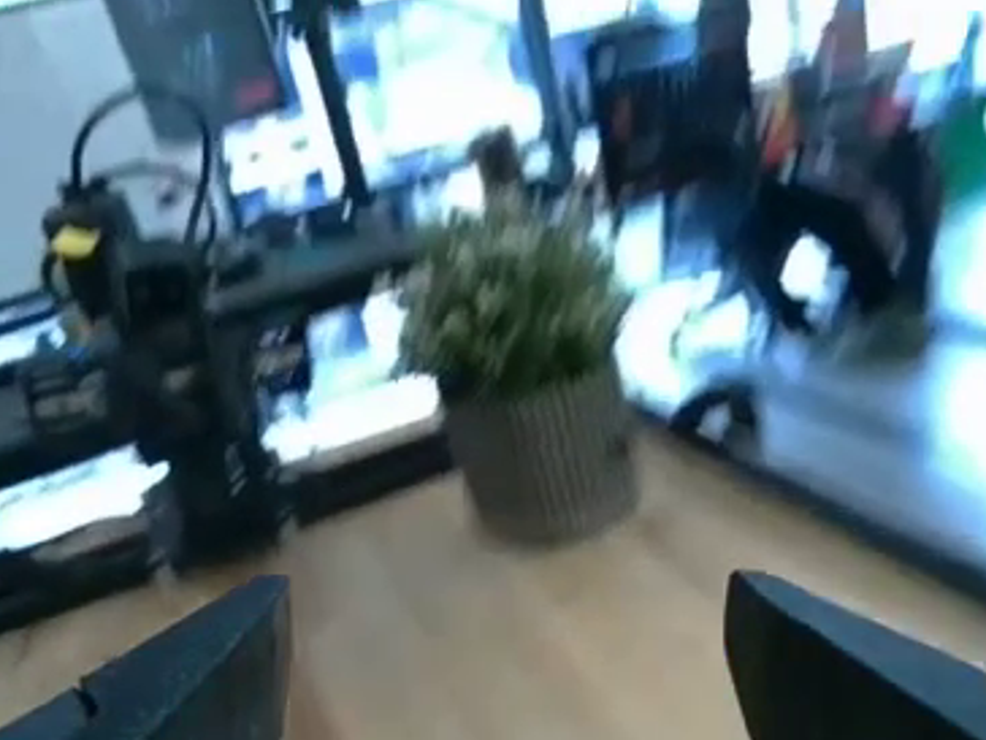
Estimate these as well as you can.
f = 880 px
<question>How wide should I open the fingers to get around the ribbed pot?</question>
<answer>4.6 in</answer>
<question>How far from the camera would you say the ribbed pot is?</question>
<answer>23.0 in</answer>
